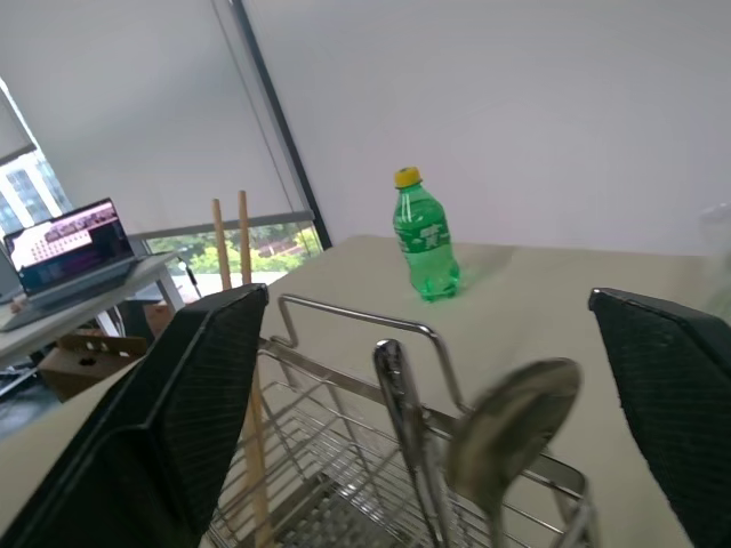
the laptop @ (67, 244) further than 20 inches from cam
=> yes
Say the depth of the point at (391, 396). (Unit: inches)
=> 6.0 inches
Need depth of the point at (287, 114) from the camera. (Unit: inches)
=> 40.6 inches
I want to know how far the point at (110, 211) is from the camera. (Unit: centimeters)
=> 144.4 centimeters
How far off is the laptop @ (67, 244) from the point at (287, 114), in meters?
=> 0.892 meters
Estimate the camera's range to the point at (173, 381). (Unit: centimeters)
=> 6.2 centimeters
